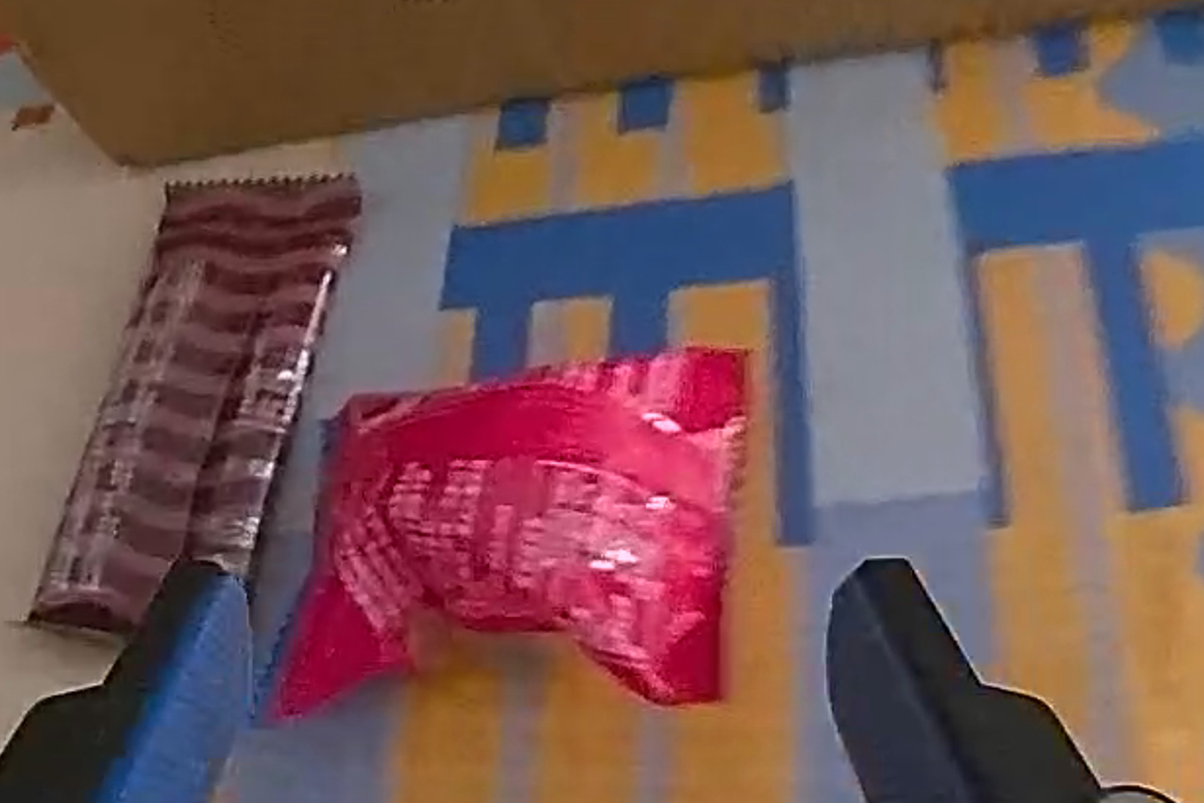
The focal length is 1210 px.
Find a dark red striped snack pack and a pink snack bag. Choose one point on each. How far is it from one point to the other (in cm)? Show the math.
Dark red striped snack pack: pixel (210, 410), depth ≈ 20.2 cm
Pink snack bag: pixel (543, 518), depth ≈ 14.8 cm
Gap across the image ≈ 5.7 cm
Depth gap = 20.2 − 14.8 = 5.4 cm
Total distance = √(gap across the image² + depth gap²) = √(5.7² + 5.4²) = 7.9 cm
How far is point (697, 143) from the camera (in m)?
0.212
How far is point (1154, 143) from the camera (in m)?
0.182
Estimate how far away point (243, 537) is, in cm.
18.8
